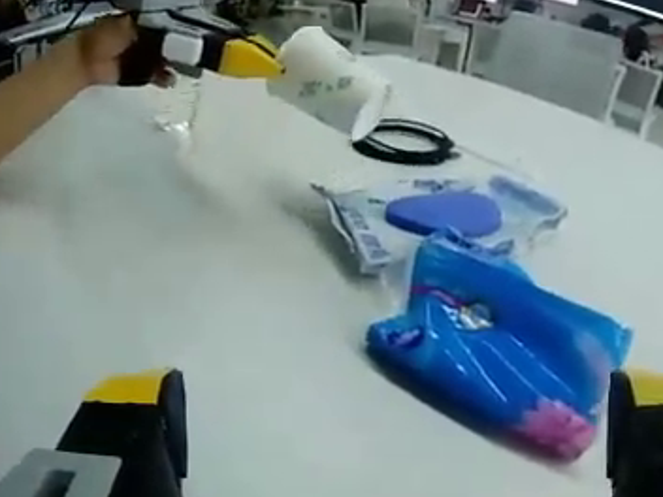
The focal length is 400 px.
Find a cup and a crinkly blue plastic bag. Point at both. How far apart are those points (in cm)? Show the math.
Cup: pixel (334, 87), depth ≈ 28.5 cm
Crinkly blue plastic bag: pixel (517, 356), depth ≈ 18.6 cm
Offset across the image ≈ 19.4 cm
Depth offset = 28.5 - 18.6 = 9.9 cm
Distance = sqrt(offset across the image^2 + depth offset^2) = sqrt(19.4^2 + 9.9^2) = 21.8 cm
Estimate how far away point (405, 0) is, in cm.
290.0
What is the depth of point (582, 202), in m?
0.447
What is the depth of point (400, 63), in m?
1.133
